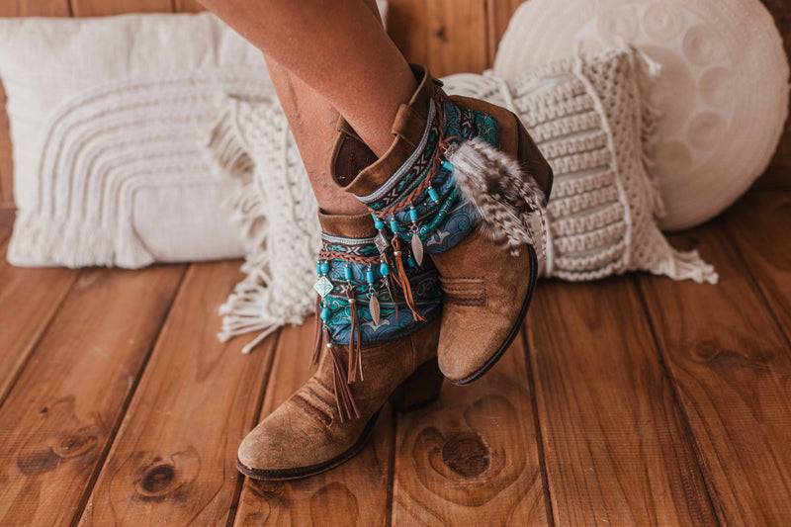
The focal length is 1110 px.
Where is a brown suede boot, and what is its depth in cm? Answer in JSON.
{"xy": [460, 212], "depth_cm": 100.5}
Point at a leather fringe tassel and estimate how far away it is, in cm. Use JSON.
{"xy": [341, 386], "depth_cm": 108.3}
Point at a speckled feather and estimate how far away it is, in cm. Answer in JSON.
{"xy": [499, 194], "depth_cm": 101.5}
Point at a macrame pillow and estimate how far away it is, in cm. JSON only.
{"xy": [557, 123], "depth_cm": 127.6}
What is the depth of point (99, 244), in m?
1.455
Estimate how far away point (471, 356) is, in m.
1.056
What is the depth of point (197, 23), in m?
1.429
